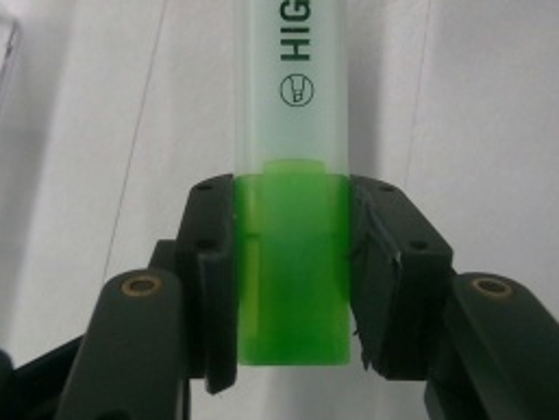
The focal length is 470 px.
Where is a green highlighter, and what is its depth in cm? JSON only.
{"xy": [292, 164], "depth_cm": 8.9}
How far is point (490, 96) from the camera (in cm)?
15.3
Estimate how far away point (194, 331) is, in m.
0.082
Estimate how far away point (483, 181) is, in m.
0.149
